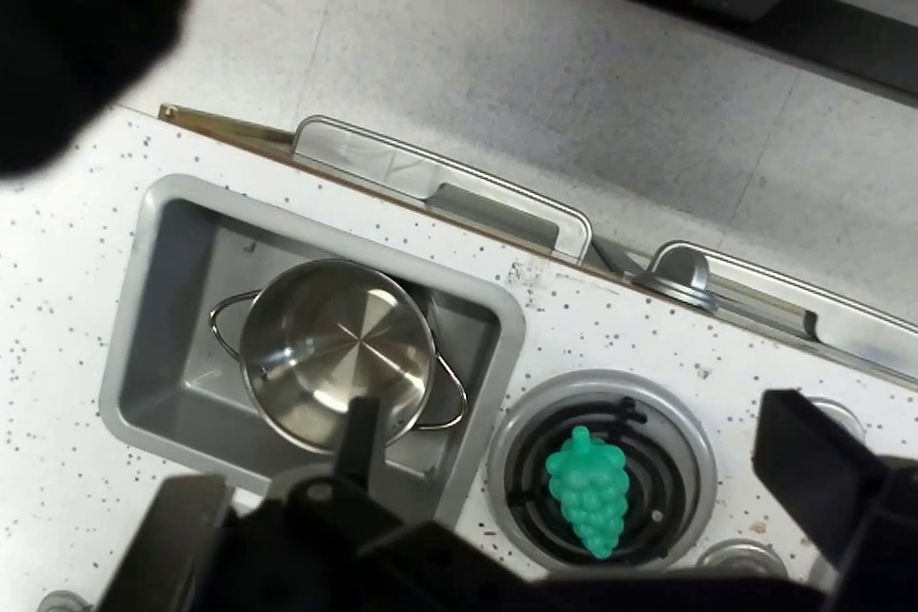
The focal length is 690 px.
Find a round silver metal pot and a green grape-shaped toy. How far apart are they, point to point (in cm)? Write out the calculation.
Round silver metal pot: pixel (327, 349), depth: about 48.9 cm
Green grape-shaped toy: pixel (590, 491), depth: about 39.9 cm
Offset across the image: about 18.7 cm
Depth offset = 48.9 - 39.9 = 9.0 cm
Distance = sqrt(offset across the image^2 + depth offset^2) = sqrt(18.7^2 + 9.0^2) = 20.8 cm
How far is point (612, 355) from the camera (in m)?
0.432
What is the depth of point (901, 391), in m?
0.405
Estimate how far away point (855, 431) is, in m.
0.408
